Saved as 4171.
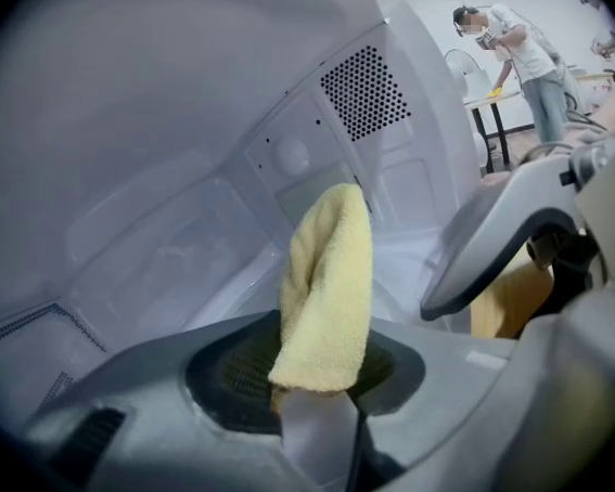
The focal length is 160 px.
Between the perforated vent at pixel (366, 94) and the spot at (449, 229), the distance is 130 millimeters.
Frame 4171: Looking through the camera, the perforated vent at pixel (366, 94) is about 86 millimeters away.
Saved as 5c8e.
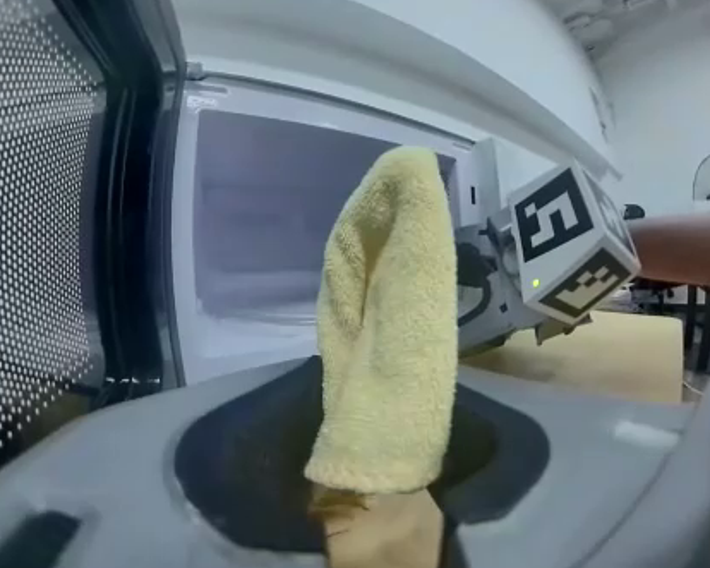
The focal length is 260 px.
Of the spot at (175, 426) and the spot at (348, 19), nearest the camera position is the spot at (175, 426).
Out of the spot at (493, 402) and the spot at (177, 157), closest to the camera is the spot at (493, 402).
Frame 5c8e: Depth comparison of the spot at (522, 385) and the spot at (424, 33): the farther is the spot at (424, 33).
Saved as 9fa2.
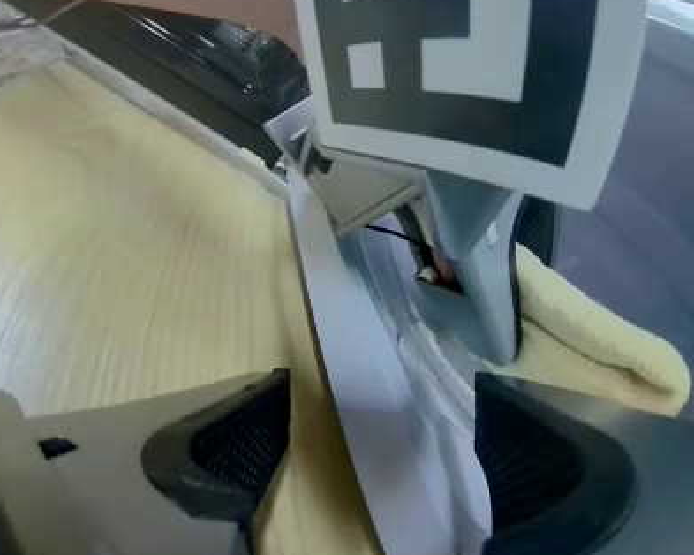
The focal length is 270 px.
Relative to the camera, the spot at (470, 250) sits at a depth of 82 millimeters.
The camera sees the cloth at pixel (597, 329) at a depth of 91 millimeters.
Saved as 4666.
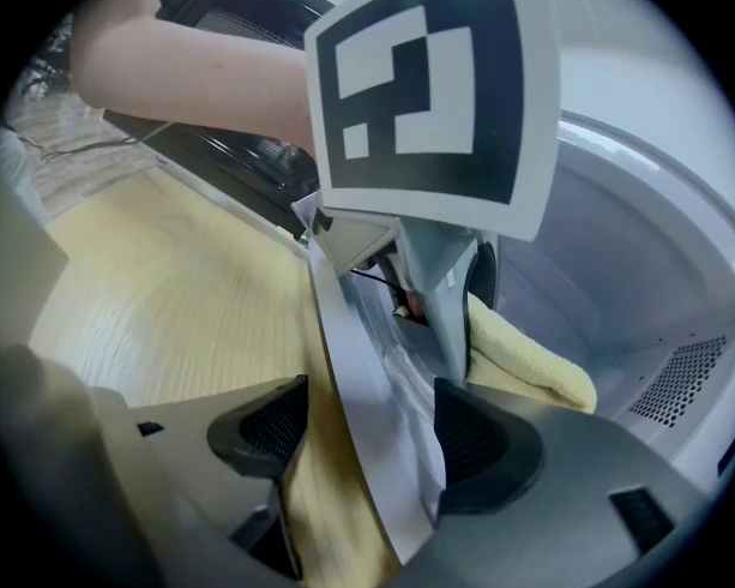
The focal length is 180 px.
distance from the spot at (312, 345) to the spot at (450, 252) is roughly 125 millimeters
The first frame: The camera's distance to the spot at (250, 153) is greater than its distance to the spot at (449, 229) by 53 millimeters.
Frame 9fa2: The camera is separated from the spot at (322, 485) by 103 millimeters.
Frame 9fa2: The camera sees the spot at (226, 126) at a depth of 185 millimeters.
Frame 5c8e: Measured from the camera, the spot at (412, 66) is 678 millimeters away.
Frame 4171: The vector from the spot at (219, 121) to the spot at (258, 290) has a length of 212 millimeters.
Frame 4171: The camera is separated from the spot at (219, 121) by 128 millimeters.
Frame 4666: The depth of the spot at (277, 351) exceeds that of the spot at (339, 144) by 67 millimeters.
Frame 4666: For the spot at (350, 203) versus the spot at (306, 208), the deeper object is the spot at (306, 208).
